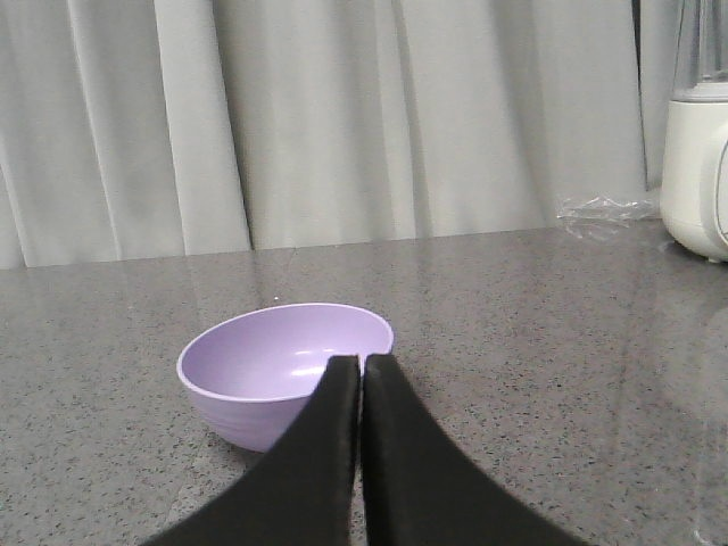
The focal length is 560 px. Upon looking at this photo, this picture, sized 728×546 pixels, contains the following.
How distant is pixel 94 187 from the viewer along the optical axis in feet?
2.597

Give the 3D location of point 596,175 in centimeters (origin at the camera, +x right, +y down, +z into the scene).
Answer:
(32.3, -11.4, 78.8)

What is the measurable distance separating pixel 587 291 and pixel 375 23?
437 millimetres

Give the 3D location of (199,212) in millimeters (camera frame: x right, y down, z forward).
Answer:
(-225, -63, 785)

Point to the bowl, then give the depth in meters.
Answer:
(267, 375), 0.394 meters

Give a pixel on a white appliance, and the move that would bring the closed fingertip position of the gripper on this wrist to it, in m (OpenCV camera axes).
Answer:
[696, 171], offset (0.324, -0.115, 0.435)

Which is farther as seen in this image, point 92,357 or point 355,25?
point 355,25

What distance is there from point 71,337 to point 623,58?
720 millimetres

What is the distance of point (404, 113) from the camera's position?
30.12 inches

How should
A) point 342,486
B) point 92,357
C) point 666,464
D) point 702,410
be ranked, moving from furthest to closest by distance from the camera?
point 92,357
point 702,410
point 666,464
point 342,486

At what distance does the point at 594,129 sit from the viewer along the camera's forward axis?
77.1 cm

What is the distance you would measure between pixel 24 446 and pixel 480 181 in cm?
60.3

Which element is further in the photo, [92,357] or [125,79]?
[125,79]

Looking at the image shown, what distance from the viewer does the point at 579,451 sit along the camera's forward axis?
32.2 centimetres

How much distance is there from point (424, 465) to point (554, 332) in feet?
1.381

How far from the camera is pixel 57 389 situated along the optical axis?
44.7 cm

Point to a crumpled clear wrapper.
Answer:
(604, 211)

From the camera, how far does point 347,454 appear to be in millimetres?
82

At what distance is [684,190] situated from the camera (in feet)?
1.899

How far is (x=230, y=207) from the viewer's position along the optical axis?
2.562 feet
